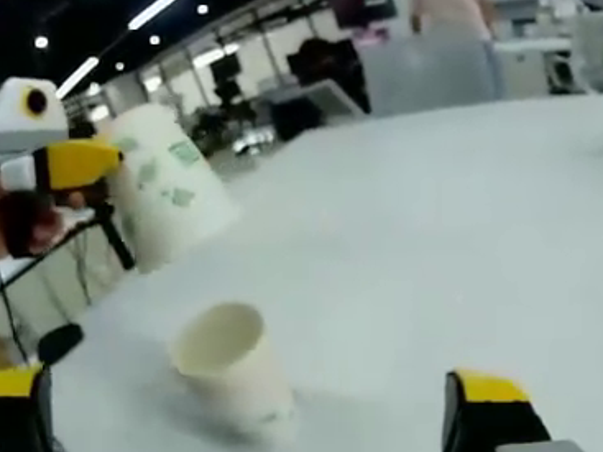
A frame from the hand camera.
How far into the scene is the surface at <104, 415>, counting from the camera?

Around 31.0 centimeters.

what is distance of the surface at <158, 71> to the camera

Its depth is about 504.2 centimeters.

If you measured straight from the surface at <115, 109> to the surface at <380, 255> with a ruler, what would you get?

Approximately 604.4 centimeters.

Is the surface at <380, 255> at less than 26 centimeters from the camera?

No

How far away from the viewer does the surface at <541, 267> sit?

It's roughly 32.4 centimeters from the lens.

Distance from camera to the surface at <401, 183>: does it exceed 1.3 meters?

No

